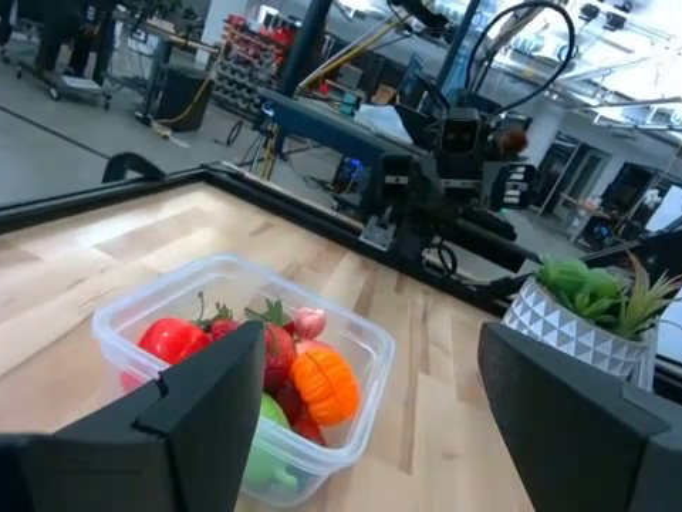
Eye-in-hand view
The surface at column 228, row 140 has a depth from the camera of 3828mm.
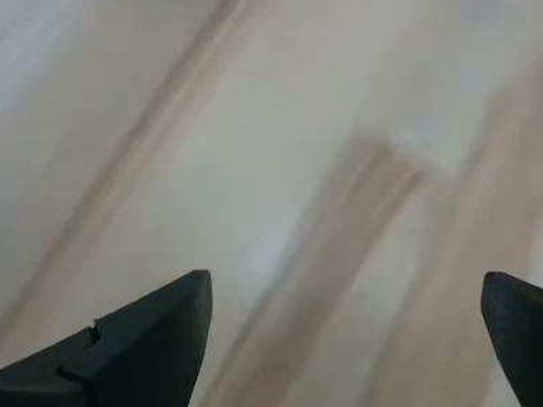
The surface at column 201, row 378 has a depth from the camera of 128mm.
